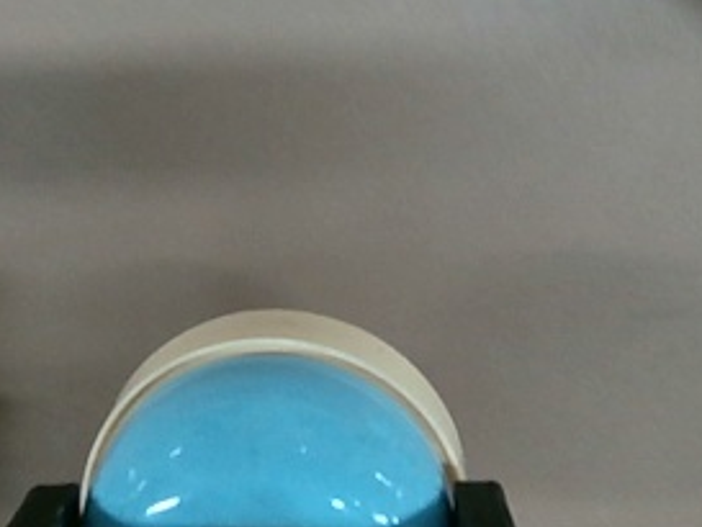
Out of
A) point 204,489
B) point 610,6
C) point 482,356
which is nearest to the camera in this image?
point 204,489

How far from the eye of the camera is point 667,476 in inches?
10.13

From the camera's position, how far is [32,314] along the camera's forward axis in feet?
0.818

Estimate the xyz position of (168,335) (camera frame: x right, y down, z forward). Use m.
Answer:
(-0.046, 0.018, 0.250)

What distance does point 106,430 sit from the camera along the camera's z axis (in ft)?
0.527

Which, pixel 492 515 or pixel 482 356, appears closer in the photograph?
pixel 492 515

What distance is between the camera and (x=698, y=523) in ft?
0.855

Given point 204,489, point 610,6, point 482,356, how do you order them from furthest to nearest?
point 482,356, point 610,6, point 204,489

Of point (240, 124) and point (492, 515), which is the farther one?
point (240, 124)

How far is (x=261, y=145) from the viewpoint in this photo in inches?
9.33

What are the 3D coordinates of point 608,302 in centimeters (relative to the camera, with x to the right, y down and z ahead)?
(6.2, 0.9, 24.6)

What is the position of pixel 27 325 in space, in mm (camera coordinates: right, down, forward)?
(-81, 15, 250)

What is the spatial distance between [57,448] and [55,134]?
81 mm

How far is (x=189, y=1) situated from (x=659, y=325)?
138 mm

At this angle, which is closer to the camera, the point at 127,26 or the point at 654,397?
the point at 127,26

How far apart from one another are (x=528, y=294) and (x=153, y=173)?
0.314 feet

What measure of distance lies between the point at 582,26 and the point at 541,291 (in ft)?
0.211

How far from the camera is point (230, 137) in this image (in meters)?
0.237

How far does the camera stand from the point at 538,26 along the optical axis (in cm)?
22.8

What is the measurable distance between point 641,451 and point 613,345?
1.13 inches

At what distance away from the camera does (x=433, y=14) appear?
22.8 cm

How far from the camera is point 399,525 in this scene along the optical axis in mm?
144

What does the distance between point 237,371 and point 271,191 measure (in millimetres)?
95
